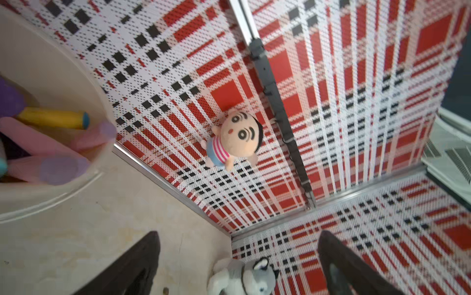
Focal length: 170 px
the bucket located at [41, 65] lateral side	left
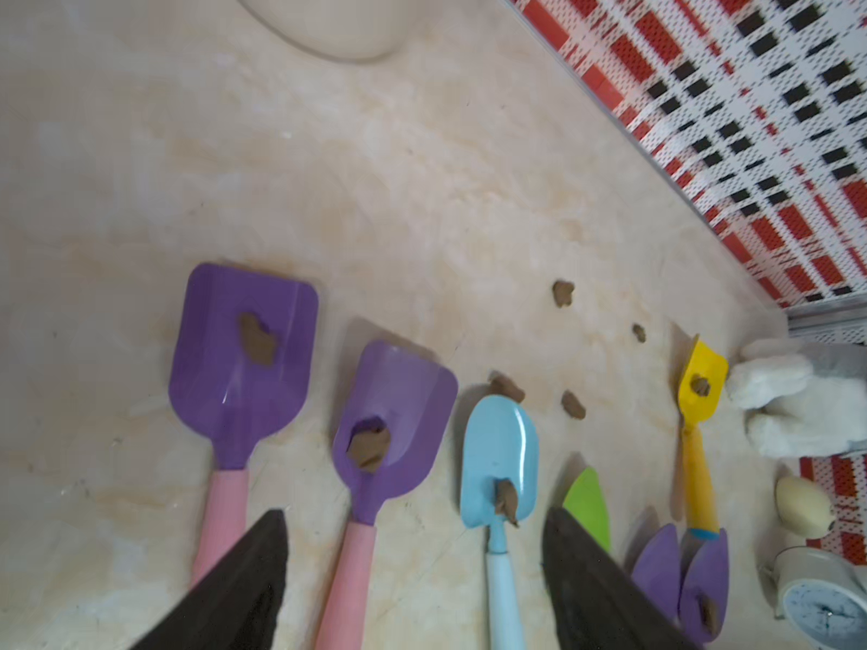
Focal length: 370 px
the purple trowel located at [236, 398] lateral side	left
